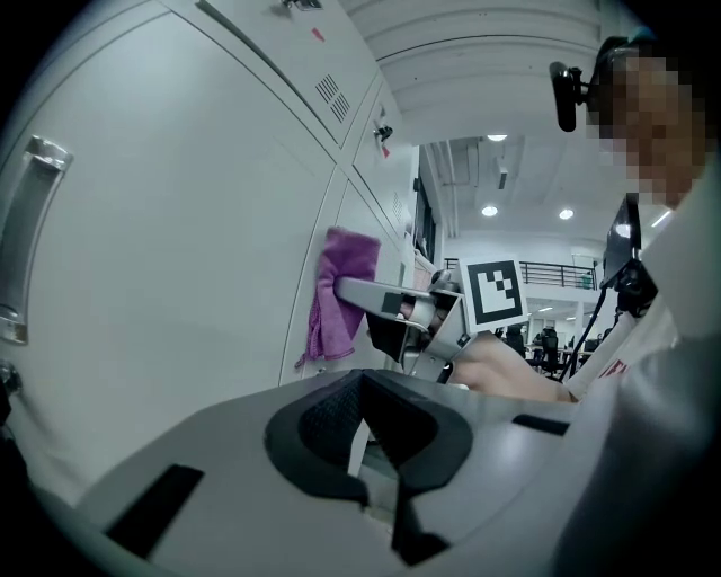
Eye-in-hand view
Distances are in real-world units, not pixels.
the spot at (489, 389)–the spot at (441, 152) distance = 506.5cm
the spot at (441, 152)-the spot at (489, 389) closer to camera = the spot at (489, 389)
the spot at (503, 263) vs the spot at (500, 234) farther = the spot at (500, 234)
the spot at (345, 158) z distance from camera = 21.4cm
